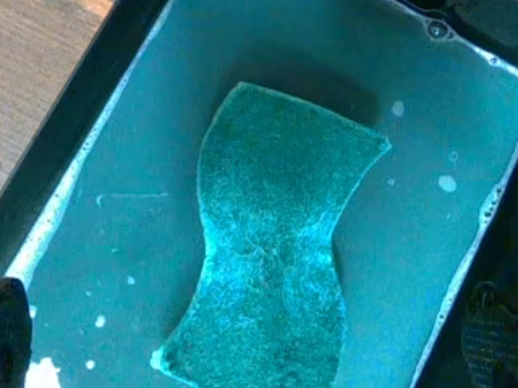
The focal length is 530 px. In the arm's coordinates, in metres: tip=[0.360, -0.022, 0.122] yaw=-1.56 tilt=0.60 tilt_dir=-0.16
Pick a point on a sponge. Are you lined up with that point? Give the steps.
Sponge: at (277, 235)
Going straight down, the gripper lands at: (214, 249)
Gap right in the image ≈ 0.023 m
Gap up in the image ≈ 0.006 m
Image right, in the arm's axes = (cos(yaw), sin(yaw)) = (cos(-1.56), sin(-1.56)) = (0.011, -1.000)
Image up, in the arm's axes = (-sin(yaw), cos(yaw)) = (1.000, 0.011)
Move = gap right * image right + gap up * image up = 0.023 * (0.011, -1.000) + 0.006 * (1.000, 0.011) = (0.006, -0.023) m
Goal = tip + move = (0.360, -0.022) + (0.006, -0.023) = (0.366, -0.045) m
Length of the move = sqrt(0.006^2 + (-0.023)^2) = 0.024 m
Lined up (within 0.02 m)? 0.024 >= 0.02, so no
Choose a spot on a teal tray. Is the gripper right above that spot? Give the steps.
Teal tray: at (131, 139)
Going straight down, the gripper lands at: (214, 249)
Gap right in the image ≈ -0.035 m
Gap up in the image ≈ 0.042 m
Image right, in the arm's axes = (cos(yaw), sin(yaw)) = (cos(-1.56), sin(-1.56)) = (0.011, -1.000)
Image up, in the arm's axes = (-sin(yaw), cos(yaw)) = (1.000, 0.011)
Move = gap right * image right + gap up * image up = -0.035 * (0.011, -1.000) + 0.042 * (1.000, 0.011) = (0.042, 0.035) m
Goal = tip + move = (0.360, -0.022) + (0.042, 0.035) = (0.402, 0.013) m
Length of the move = sqrt(0.042^2 + 0.035^2) = 0.055 m
Lined up (within 0.02 m)? 0.055 >= 0.02, so no
